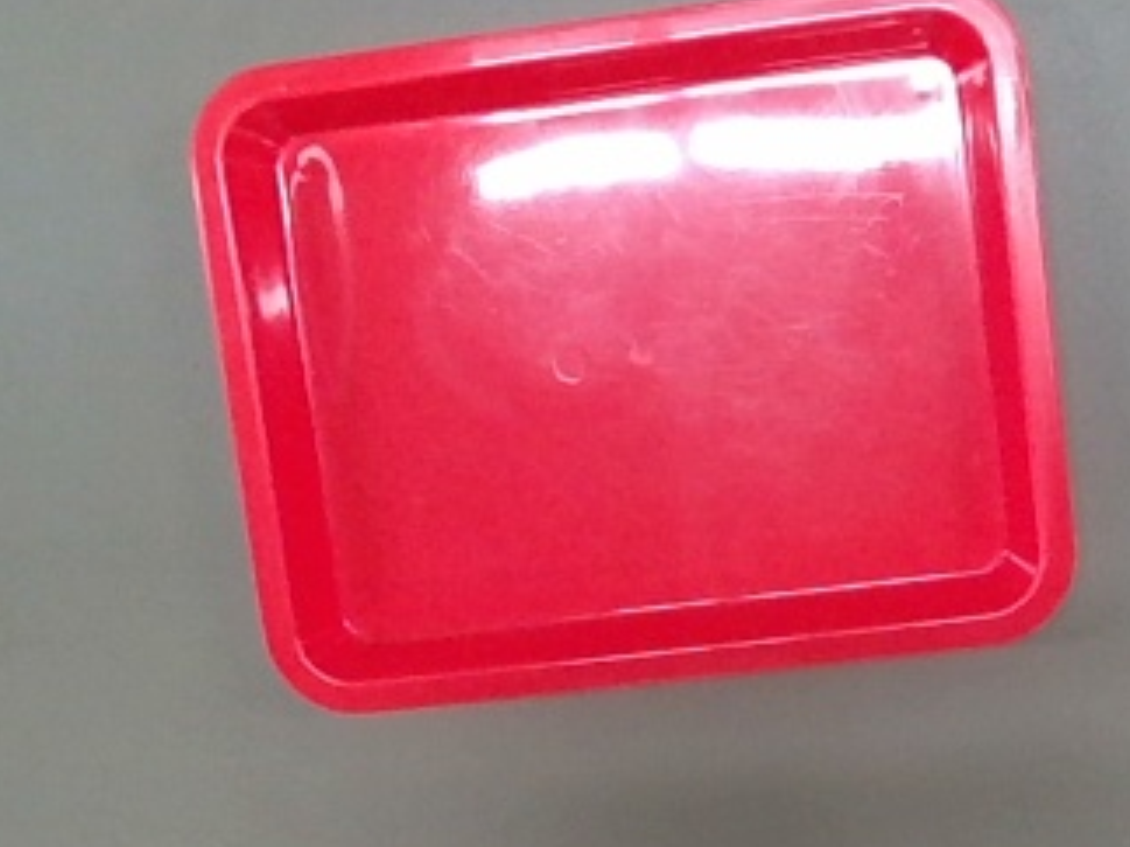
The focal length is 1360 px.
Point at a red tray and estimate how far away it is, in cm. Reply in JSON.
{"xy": [638, 334], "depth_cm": 56.7}
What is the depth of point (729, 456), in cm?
57.0
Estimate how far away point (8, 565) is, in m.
0.588
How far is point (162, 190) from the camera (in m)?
0.570
